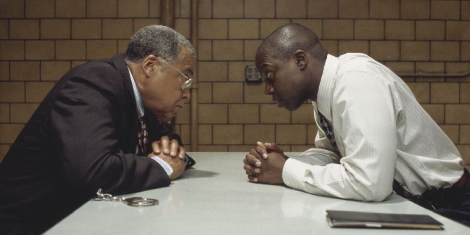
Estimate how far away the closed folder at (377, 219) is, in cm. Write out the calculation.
Endpoints: (326, 218), (439, 221)
Actual size: about 26.0 cm
Apparent size = sqrt((439 - 326)^2 + (221 - 218)^2) = 113 px
Focal length: about 410 px
Distance from the camera = focal length * actual size / apparent size = 410 * 26.0 / 113 = 94.3 cm
